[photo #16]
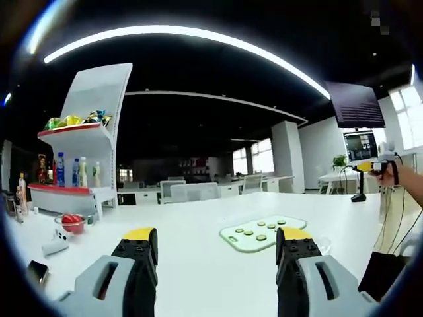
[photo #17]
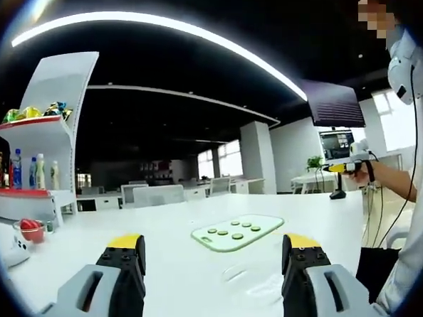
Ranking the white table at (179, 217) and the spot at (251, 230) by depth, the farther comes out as the white table at (179, 217).
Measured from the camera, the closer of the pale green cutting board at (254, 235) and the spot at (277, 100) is the pale green cutting board at (254, 235).
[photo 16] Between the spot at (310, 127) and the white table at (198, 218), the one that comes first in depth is the white table at (198, 218).
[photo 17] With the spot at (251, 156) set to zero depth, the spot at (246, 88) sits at -1.56 m.
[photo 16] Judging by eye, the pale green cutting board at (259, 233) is 0.39 m from the camera.
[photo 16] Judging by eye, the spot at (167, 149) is 4.41 m from the camera.
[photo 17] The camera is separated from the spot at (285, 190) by 4.77 m.
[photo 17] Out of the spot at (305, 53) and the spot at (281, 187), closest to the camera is the spot at (305, 53).
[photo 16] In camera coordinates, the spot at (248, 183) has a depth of 2.78 m.
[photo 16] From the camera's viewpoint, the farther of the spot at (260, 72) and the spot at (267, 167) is the spot at (267, 167).
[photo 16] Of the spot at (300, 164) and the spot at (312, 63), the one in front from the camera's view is the spot at (312, 63).
